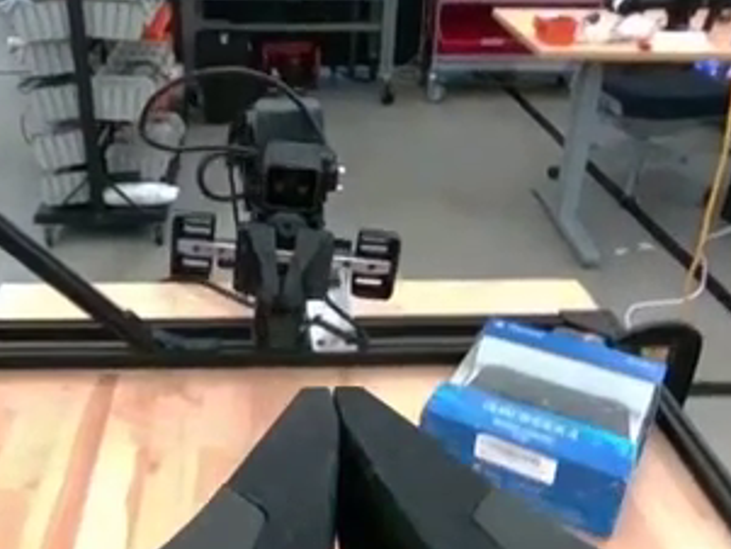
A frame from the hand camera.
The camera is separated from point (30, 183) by 2.86 metres.
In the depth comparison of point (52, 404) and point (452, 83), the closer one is point (52, 404).
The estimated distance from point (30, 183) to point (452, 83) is 2.44 metres.
